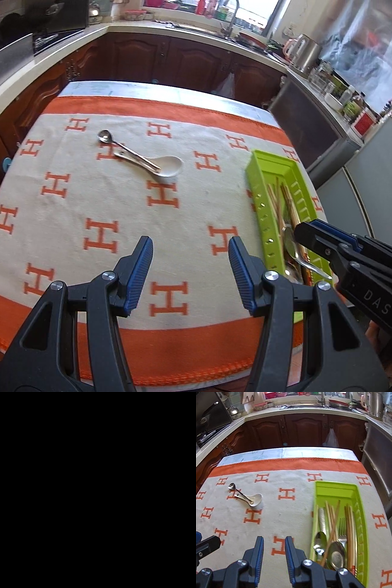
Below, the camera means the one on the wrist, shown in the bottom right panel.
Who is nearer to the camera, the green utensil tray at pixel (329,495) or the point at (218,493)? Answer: green utensil tray at pixel (329,495)
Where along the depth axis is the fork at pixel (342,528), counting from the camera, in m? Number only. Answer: 0.251
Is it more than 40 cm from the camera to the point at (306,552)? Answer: No.
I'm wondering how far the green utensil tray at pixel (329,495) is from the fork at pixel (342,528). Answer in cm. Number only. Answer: 9.9
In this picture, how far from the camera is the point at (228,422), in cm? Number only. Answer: 81.1
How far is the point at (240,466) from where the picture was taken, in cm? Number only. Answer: 45.9
